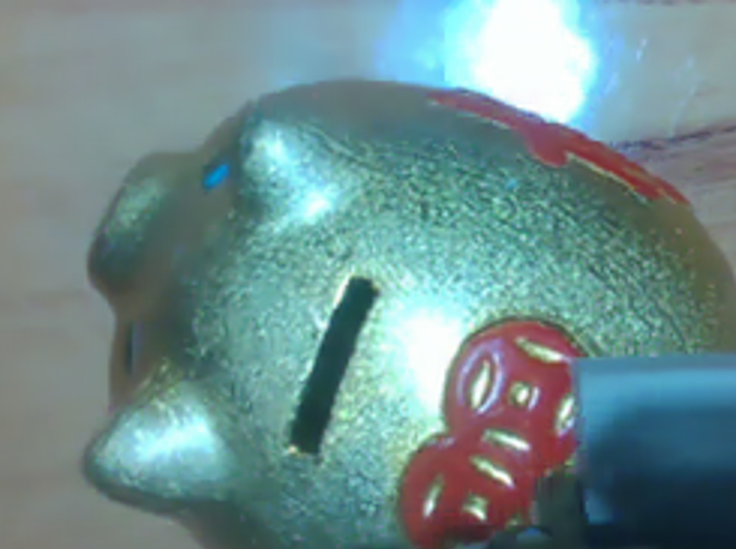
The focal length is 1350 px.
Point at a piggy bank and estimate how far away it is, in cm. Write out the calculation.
Position in the image: (368, 268)
Opposite edges: (85, 472), (648, 175)
Size in the image = √((648 − 85)² + (472 − 175)²) = 637 px
Physical size ≈ 13.5 cm
Depth = focal length × physical size ÷ size in the image = 1350 × 13.5 ÷ 637 = 28.6 cm
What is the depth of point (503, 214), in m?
0.277
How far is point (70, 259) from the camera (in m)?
0.392
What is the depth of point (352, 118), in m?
0.289
